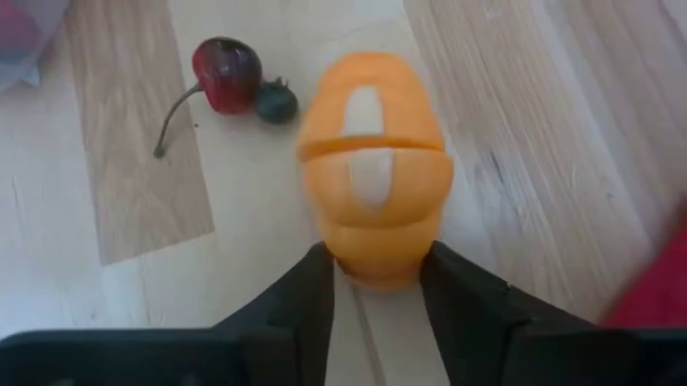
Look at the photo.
Suppose a detector swapped the horizontal pixel positions of the stem at pixel 183,101 and the small segmented toy fruit at pixel 375,173, with x growing rightward. Would the x-value it gives the stem at pixel 183,101 be too small or too large?
Too large

If one person said the stem at pixel 183,101 is left of the small segmented toy fruit at pixel 375,173 and another said the small segmented toy fruit at pixel 375,173 is left of the stem at pixel 183,101, which claim would be wrong, the second claim or the first claim?
The second claim

Which of the small segmented toy fruit at pixel 375,173 or the stem at pixel 183,101 could the wrist camera touch with a shorter straight move?
The small segmented toy fruit

Suppose the small segmented toy fruit at pixel 375,173 were placed in the stem at pixel 183,101's spot. Would it appear smaller in the camera image than it does now?
Yes

